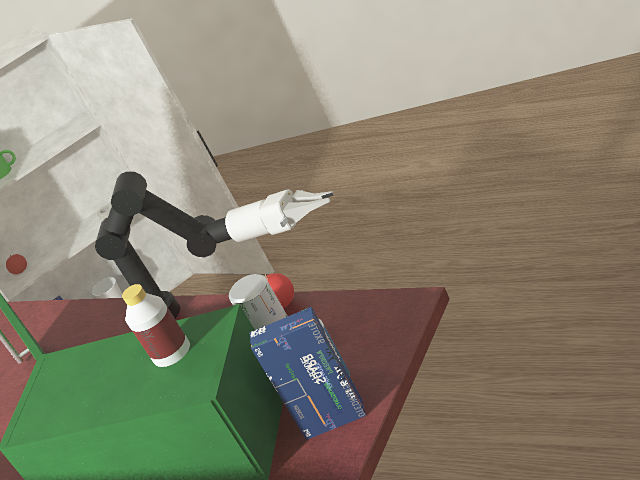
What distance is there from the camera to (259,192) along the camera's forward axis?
4.067 m

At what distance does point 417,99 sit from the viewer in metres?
4.072

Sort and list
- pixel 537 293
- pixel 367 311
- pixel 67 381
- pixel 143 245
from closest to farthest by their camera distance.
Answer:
pixel 67 381 < pixel 367 311 < pixel 537 293 < pixel 143 245

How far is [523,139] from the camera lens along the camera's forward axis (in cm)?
363.7

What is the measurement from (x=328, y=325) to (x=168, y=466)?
364 millimetres

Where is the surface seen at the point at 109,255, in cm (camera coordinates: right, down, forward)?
(-35.7, 2.6, 188.7)

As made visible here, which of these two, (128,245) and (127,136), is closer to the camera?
(128,245)

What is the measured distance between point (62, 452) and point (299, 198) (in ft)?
1.918

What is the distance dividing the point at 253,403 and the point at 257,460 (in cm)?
8.2

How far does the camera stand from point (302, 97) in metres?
4.172

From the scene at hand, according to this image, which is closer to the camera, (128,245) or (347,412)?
(347,412)

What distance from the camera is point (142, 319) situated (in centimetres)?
153.2

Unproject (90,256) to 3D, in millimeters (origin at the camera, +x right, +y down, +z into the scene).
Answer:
(-778, 56, 3773)

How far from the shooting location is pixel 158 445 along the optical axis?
1.541 m

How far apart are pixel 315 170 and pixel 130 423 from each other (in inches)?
101.15

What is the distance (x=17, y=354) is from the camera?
6.714 feet

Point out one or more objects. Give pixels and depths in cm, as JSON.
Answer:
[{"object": "bottle", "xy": [154, 326], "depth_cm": 153.9}]

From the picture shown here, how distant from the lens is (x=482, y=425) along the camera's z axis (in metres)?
2.725
